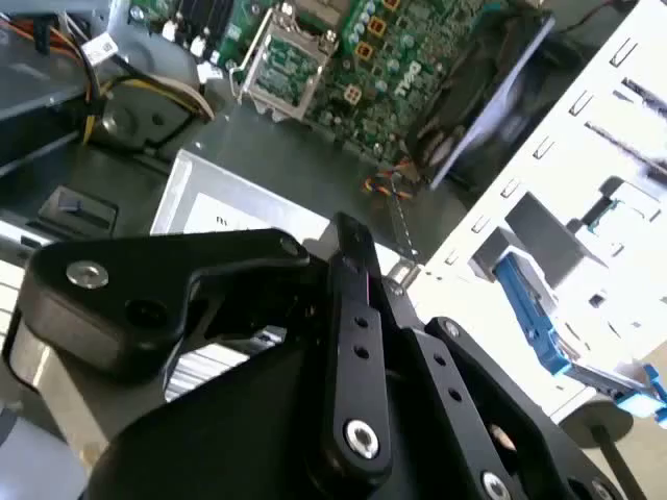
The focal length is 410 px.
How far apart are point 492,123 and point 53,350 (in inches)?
7.51

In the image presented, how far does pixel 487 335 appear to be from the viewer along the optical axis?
0.474 meters

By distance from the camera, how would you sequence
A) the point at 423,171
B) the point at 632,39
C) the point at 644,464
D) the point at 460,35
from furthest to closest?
the point at 644,464
the point at 460,35
the point at 423,171
the point at 632,39

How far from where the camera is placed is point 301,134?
12.40 inches

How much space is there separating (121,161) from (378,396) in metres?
0.353

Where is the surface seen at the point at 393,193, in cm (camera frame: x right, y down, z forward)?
(4.3, -4.0, 29.6)

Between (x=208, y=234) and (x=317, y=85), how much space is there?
25.1 cm

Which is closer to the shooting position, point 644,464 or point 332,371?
point 332,371

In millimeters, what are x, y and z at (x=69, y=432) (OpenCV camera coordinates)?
(-41, 29, 64)

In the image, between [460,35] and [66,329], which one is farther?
[460,35]

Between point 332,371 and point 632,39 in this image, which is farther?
point 632,39

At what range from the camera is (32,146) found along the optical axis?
0.254 metres

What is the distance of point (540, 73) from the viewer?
186 millimetres

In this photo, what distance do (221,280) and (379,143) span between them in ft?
0.907

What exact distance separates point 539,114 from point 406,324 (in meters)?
0.134

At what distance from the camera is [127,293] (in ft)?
0.235

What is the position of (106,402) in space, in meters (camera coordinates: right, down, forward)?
(-0.035, 0.024, 0.063)

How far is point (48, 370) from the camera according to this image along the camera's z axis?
2.67 inches

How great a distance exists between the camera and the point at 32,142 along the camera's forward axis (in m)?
0.253

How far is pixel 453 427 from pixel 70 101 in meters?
0.311

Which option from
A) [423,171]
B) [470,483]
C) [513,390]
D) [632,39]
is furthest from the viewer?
[423,171]

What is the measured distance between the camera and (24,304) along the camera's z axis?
0.221 feet

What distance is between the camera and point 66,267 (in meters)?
0.071
